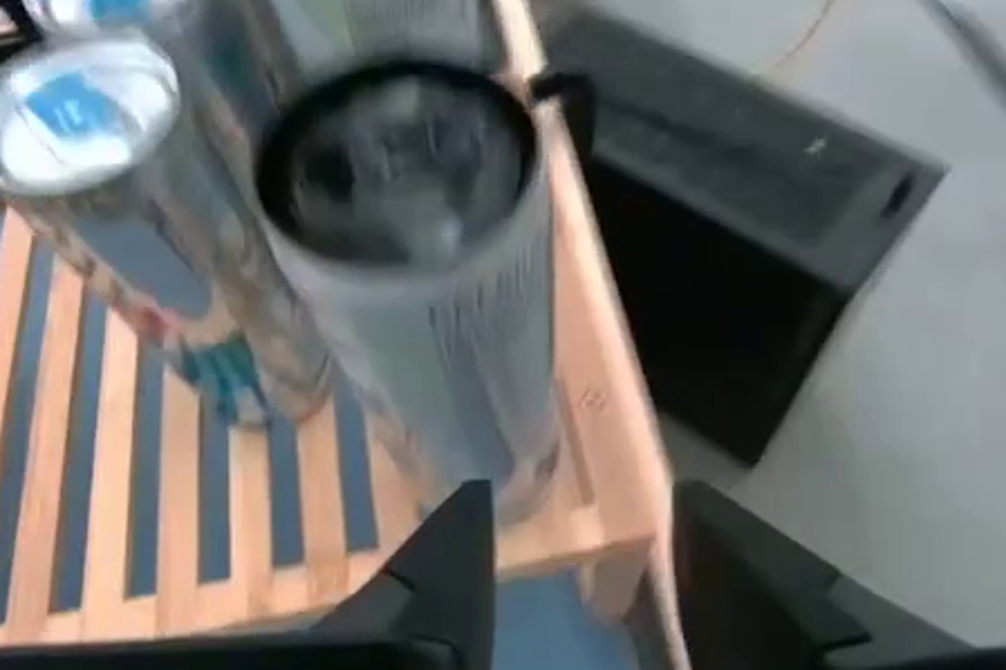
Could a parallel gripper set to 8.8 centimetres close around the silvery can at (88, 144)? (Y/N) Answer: Y
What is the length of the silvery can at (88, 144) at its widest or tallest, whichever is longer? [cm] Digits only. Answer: 13.4
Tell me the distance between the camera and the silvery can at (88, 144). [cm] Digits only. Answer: 17.1
